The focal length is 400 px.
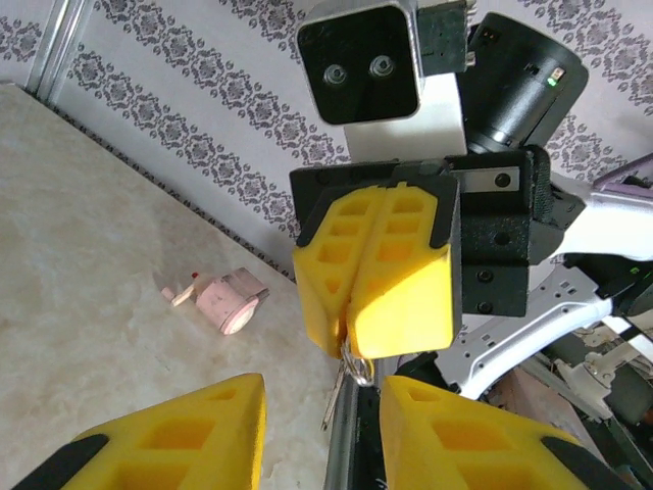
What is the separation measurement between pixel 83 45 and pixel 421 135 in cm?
78.0

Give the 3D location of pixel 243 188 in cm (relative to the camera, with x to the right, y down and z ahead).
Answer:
(-14.6, -11.5, 76.9)

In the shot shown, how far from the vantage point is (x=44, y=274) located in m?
0.428

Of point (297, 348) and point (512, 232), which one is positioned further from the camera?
point (297, 348)

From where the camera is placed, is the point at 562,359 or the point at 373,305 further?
the point at 562,359

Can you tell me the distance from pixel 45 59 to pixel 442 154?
2.648ft

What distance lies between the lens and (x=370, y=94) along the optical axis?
151 millimetres

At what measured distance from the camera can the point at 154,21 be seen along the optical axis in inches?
26.81

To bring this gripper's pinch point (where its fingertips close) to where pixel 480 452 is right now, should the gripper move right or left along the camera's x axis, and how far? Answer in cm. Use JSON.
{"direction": "right", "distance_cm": 2.3}

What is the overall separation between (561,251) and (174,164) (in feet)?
2.200

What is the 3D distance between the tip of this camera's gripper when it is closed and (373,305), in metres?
0.027

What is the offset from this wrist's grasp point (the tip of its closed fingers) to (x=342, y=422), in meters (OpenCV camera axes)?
(0.029, 0.193, 0.430)

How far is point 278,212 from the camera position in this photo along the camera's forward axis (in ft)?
2.550

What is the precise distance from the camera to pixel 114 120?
29.64 inches

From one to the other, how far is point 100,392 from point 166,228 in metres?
0.310

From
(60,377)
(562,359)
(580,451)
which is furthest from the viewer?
(562,359)

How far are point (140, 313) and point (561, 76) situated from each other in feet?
1.501

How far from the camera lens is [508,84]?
0.200 m

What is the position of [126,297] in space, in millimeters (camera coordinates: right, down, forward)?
(-230, 58, 473)

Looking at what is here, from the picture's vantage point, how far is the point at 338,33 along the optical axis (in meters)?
0.139

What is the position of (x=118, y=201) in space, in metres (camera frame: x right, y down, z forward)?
(-0.305, -0.071, 0.606)

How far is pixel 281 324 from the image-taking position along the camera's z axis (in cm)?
62.1

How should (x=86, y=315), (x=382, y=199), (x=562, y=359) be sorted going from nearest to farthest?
(x=382, y=199) < (x=86, y=315) < (x=562, y=359)

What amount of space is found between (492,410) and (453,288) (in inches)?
2.14

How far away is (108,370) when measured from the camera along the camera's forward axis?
39.1cm

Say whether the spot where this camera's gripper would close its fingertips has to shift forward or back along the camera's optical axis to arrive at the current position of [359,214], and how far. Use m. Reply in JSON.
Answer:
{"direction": "forward", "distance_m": 0.056}

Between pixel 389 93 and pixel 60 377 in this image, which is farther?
pixel 60 377
